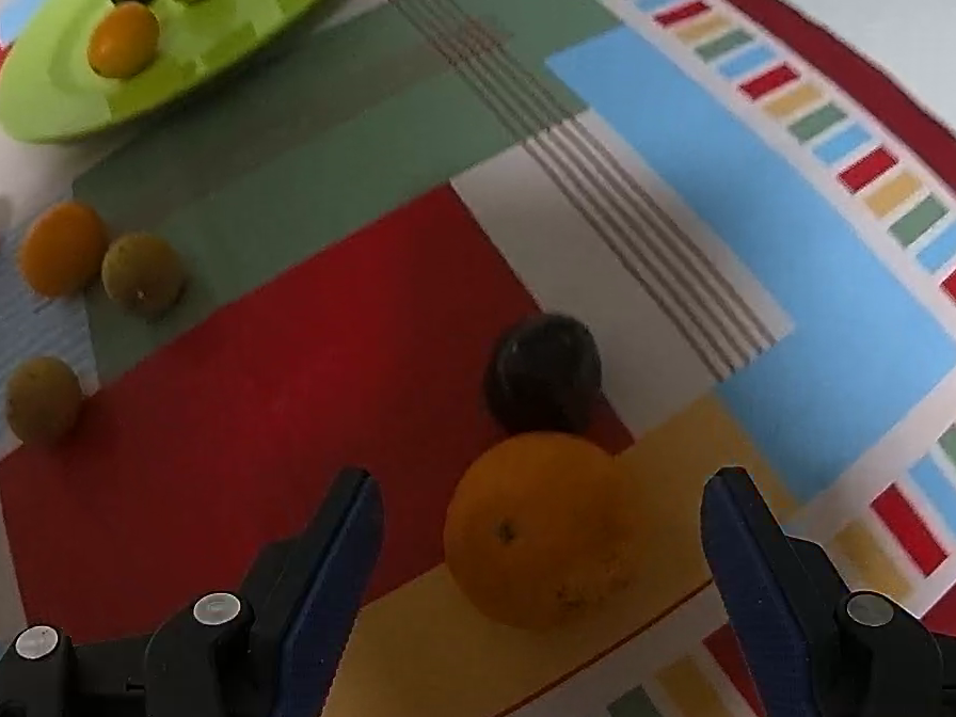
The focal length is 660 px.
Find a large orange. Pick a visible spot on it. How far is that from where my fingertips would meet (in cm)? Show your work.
Where the fingertips would meet: pixel (548, 484), depth ~ 12.9 cm
Large orange: pixel (539, 530), depth ~ 11.6 cm
Ahead = object depth - fingertip depth = 11.6 - 12.9 = -1.3 cm
Right of the fingertips ~ -0.2 cm
Down from the fingertips ~ 0.5 cm
Straight-line distance = sqrt(ahead**2 + right**2 + down**2) = sqrt((-1.3)**2 + (-0.2)**2 + 0.5**2) = 1.4 cm
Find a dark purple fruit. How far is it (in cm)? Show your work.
Pixel: (544, 386)
Edges: (485, 373), (602, 375)
Apparent span = sqrt((602 - 485)**2 + (375 - 373)**2) = 117 px
True span ~ 2.6 cm
Distance = focal length * true span / apparent span = 660 * 2.6 / 117 = 14.7 cm
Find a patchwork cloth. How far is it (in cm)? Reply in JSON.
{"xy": [341, 296], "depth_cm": 18.3}
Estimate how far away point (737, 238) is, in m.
0.184
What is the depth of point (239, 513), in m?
0.153
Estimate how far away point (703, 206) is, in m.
0.190
